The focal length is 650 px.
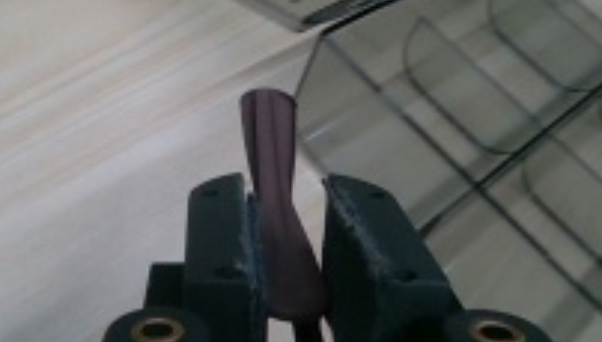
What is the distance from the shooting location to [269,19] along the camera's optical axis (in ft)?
0.832

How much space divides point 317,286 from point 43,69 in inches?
6.08

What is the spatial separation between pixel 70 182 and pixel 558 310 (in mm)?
163

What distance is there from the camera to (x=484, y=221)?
0.766 ft

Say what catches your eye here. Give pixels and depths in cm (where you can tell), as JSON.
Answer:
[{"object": "box", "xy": [582, 132], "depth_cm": 27.5}, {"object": "thin dark maroon strip", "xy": [275, 191]}]

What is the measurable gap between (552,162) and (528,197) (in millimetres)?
23

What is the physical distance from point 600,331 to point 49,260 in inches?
6.97

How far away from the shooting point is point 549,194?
25.0 cm

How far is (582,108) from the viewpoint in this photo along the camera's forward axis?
280 mm

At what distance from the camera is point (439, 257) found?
8.57 inches

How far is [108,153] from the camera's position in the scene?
0.661 feet

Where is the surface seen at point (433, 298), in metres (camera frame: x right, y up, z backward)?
(0.015, -0.015, -0.077)

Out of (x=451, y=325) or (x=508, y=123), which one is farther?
(x=508, y=123)

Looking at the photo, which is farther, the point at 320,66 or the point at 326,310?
the point at 320,66

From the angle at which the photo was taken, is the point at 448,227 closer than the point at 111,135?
No

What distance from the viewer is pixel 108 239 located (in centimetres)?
18.6

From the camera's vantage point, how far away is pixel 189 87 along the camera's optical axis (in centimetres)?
22.6

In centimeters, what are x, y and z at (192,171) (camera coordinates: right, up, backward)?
(-3.6, 0.0, -20.8)
